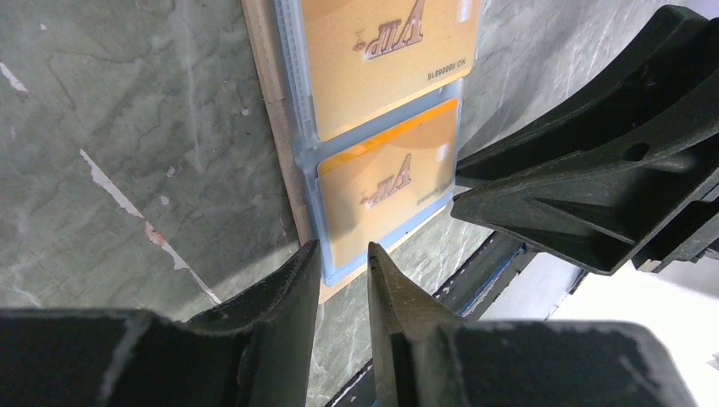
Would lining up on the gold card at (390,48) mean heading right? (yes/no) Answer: yes
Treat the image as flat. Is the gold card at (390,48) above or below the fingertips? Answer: above
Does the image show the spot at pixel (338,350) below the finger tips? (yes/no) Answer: yes
